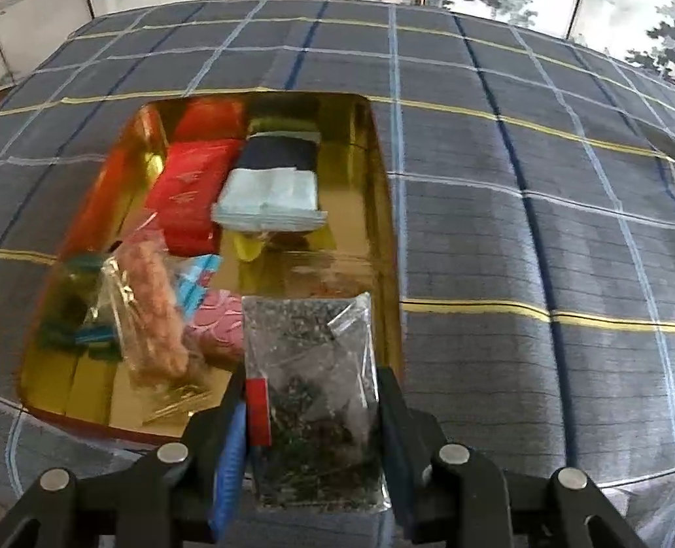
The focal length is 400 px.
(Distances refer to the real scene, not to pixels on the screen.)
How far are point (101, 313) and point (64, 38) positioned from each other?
1325mm

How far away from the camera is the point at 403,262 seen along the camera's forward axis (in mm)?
247

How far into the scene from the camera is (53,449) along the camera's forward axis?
0.536ft

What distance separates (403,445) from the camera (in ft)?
0.27

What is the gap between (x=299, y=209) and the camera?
206 millimetres

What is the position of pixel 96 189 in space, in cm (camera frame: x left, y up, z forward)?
(14.9, 5.3, 21.2)

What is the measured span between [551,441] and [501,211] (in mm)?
166

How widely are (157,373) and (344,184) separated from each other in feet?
0.59

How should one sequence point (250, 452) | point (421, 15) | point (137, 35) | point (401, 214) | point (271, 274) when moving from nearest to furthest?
point (250, 452), point (271, 274), point (401, 214), point (137, 35), point (421, 15)

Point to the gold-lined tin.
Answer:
(382, 211)

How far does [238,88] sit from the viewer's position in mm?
361

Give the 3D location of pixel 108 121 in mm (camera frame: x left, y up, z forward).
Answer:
(226, 152, 331)

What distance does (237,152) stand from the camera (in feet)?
0.93

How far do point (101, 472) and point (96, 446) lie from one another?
1.5cm

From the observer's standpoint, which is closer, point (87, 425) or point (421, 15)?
point (87, 425)

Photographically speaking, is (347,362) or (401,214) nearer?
(347,362)

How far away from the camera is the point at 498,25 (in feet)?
1.75

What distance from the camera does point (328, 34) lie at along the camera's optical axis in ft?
1.47
